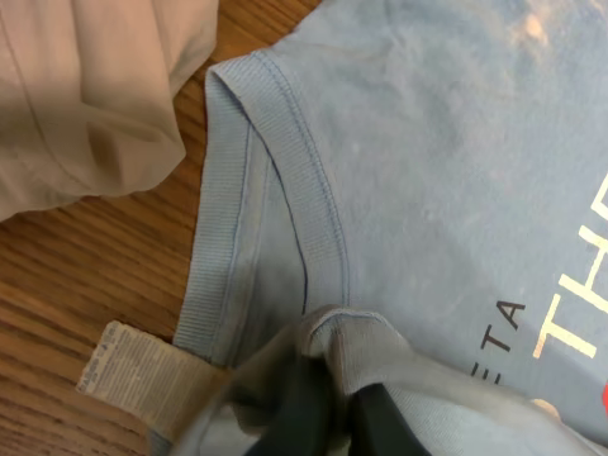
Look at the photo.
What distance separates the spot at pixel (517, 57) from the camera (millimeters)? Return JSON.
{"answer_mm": 182}
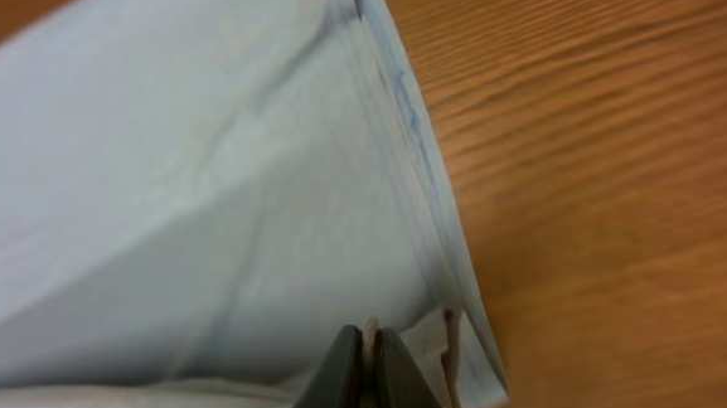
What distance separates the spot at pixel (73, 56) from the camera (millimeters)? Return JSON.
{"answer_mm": 279}
